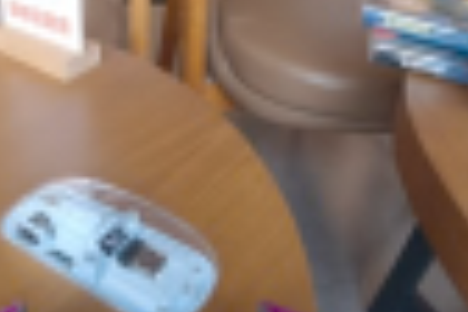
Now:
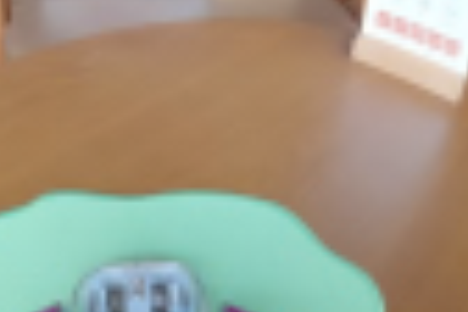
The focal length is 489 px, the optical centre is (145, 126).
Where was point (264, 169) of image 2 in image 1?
out of view
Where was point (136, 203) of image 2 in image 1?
out of view
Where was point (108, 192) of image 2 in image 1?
out of view
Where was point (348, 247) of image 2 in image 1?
out of view
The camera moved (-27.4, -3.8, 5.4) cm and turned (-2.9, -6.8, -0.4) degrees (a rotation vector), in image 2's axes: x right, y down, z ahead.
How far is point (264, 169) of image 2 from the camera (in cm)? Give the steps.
In image 1: out of view, so can't triangulate
Depth by eye ≈ 29.6 cm
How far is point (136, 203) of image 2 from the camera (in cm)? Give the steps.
In image 1: out of view, so can't triangulate
Depth by eye ≈ 27.6 cm
